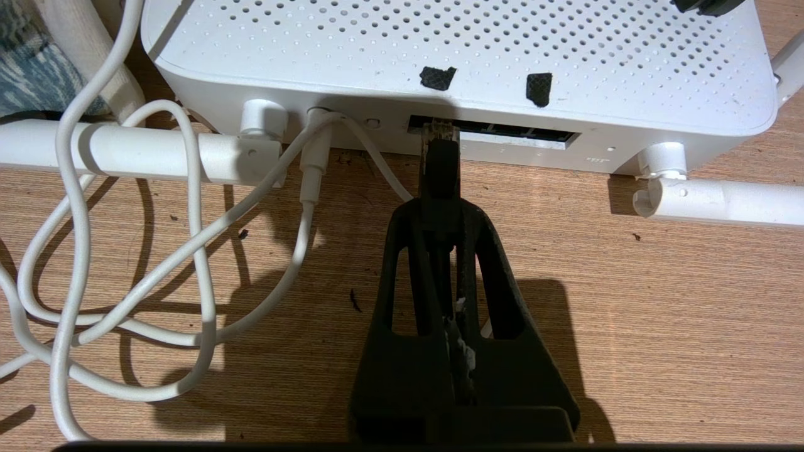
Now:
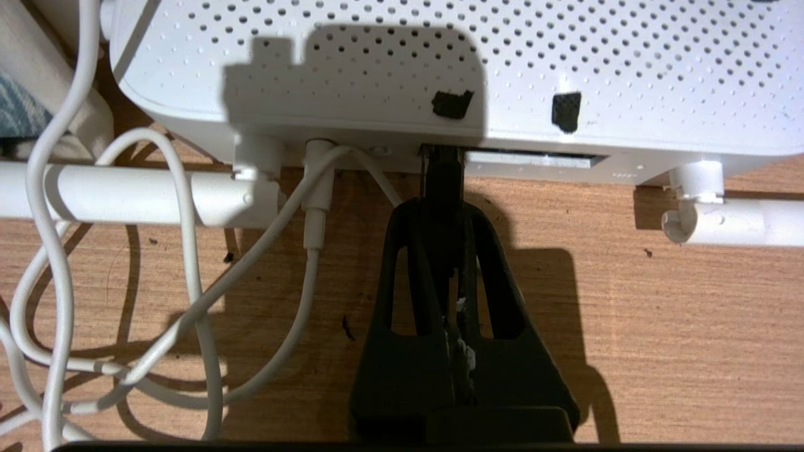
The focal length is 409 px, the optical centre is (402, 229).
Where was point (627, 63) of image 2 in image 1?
[592, 52]
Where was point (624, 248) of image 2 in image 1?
[613, 232]
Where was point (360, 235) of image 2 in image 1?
[362, 214]
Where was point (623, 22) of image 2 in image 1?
[588, 20]
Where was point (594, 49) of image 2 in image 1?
[563, 39]
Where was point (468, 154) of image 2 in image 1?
[461, 133]
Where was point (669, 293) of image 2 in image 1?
[656, 273]
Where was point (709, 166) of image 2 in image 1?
[672, 146]
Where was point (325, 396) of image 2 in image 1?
[325, 364]
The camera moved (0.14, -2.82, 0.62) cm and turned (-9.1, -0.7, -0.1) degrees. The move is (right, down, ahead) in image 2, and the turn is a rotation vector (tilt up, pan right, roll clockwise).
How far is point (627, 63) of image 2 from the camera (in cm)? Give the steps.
In image 1: (592, 52)
Lens distortion: small
Corrected for the turn = (592, 52) rotated by (9.1, 0.7, 0.1) degrees = (616, -33)
Parallax in y = -33 - 63 = -96 px
Pixels from centre = -33 - 229 = -262 px
Depth = (focal length * move down - pixels from centre * move ahead) / parallax = (409 * (-2.82) - (-262) * 0.62) / (-96) = (-1153.38 - (-162.44)) / (-96) = -990.94 / (-96) = 10.3 cm
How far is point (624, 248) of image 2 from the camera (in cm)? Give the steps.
In image 1: (613, 232)
Lens distortion: small
Corrected for the turn = (613, 232) rotated by (9.1, 0.7, 0.1) degrees = (622, 167)
Parallax in y = 167 - 248 = -81 px
Pixels from centre = 167 - 229 = -62 px
Depth = (focal length * move down - pixels from centre * move ahead) / parallax = (409 * (-2.82) - (-62) * 0.62) / (-81) = (-1153.38 - (-38.44)) / (-81) = -1114.94 / (-81) = 13.8 cm
